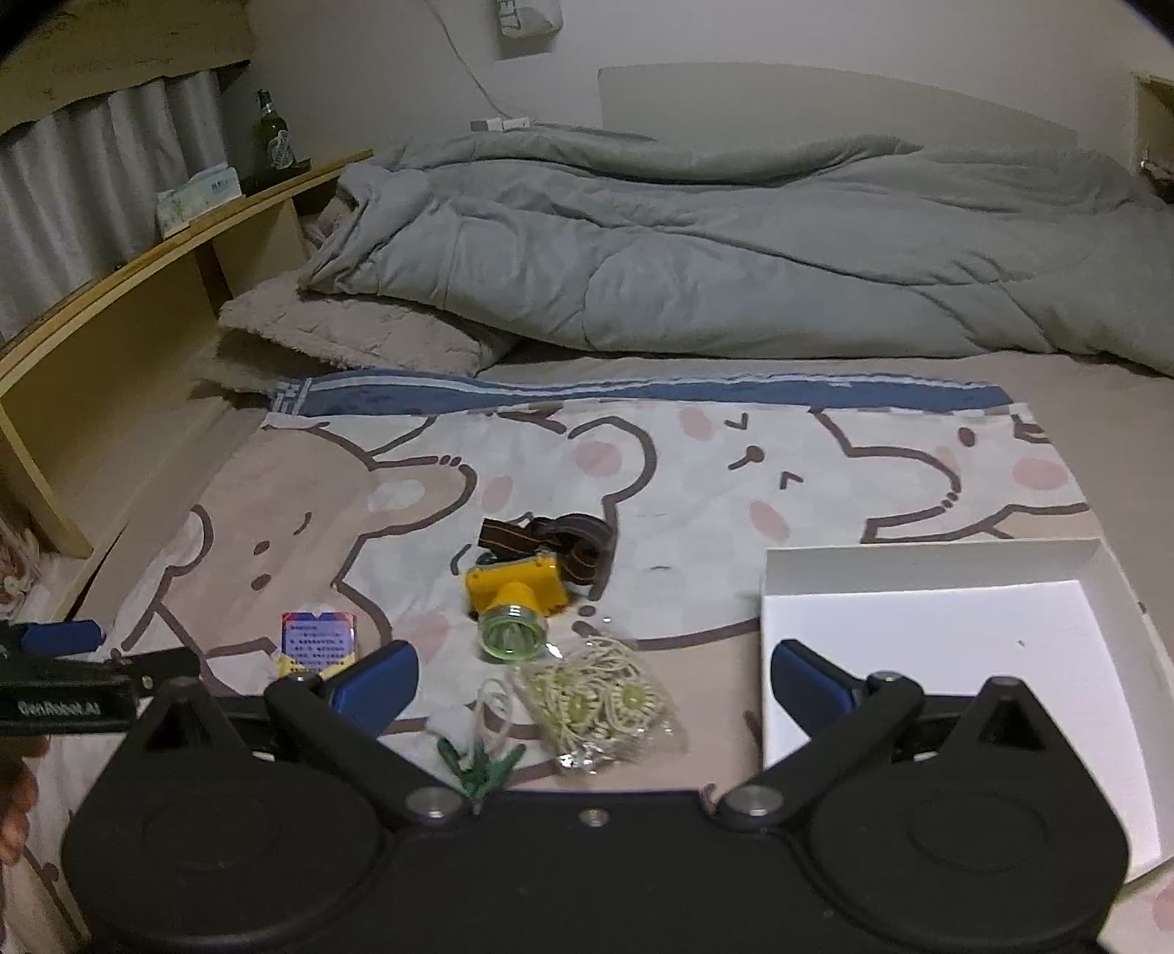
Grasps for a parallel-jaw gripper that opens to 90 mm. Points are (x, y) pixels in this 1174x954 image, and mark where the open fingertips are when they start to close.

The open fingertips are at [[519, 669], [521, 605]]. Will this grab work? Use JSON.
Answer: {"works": true}

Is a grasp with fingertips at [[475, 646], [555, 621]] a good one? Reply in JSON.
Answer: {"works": true}

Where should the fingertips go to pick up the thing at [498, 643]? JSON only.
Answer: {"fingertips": [[463, 650], [570, 625]]}

